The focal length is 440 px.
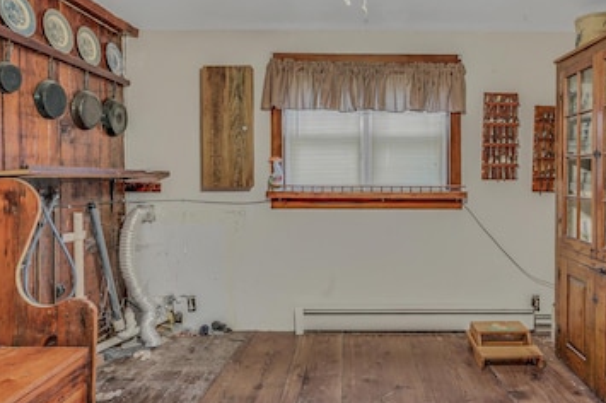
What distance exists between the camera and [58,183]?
3.09 meters

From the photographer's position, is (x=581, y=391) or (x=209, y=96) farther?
(x=209, y=96)

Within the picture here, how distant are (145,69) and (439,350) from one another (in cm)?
317

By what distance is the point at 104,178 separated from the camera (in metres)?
3.25

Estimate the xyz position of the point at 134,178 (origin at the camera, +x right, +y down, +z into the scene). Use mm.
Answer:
(-1203, -174, 3436)

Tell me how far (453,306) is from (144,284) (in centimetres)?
248

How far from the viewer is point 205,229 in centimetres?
370

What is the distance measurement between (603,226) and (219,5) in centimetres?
289

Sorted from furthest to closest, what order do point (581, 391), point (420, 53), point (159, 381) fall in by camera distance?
1. point (420, 53)
2. point (159, 381)
3. point (581, 391)

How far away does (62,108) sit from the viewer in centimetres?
297

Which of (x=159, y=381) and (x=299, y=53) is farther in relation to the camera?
(x=299, y=53)

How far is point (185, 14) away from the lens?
11.1ft

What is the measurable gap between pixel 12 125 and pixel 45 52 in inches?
20.0

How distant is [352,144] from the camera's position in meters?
3.51

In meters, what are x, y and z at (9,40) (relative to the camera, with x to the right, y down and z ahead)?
(-1.56, -0.88, 2.63)

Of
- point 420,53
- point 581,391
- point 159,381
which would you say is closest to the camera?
point 581,391

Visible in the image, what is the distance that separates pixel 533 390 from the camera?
2414 millimetres

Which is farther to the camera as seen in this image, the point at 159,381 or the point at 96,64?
the point at 96,64

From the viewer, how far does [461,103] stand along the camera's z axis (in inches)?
128

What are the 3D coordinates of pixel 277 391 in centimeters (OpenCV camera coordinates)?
(-13, 111, 262)

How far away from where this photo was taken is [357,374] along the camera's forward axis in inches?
109

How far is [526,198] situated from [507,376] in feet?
4.62

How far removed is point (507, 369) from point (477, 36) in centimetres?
250
